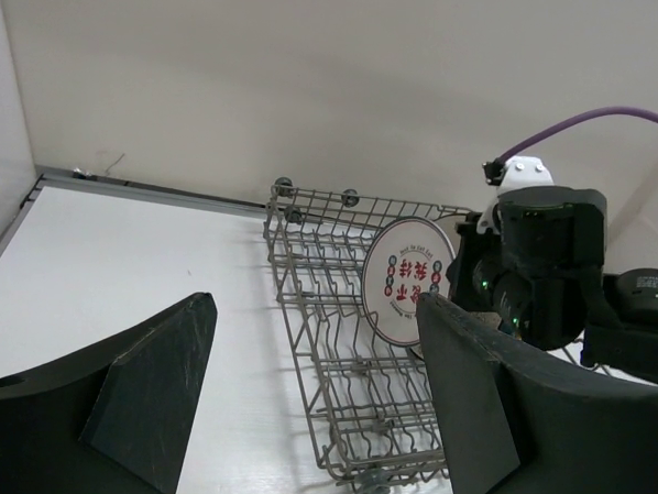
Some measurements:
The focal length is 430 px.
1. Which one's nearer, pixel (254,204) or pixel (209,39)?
pixel (209,39)
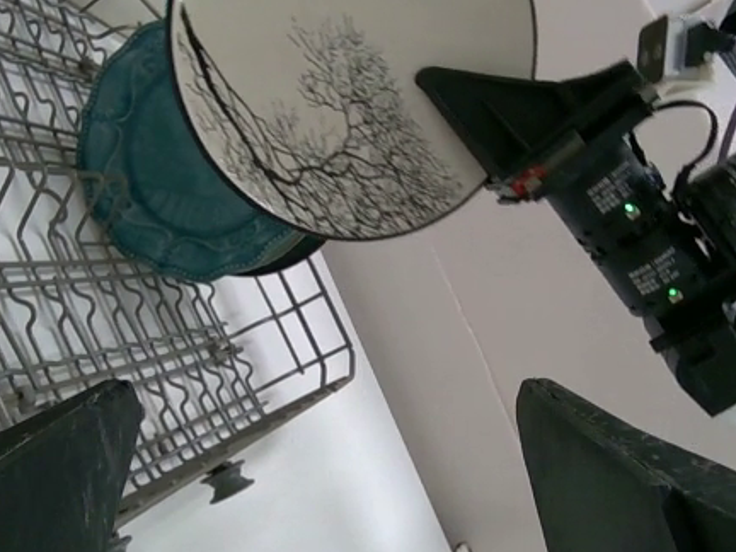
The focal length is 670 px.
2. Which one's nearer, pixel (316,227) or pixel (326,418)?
pixel (316,227)
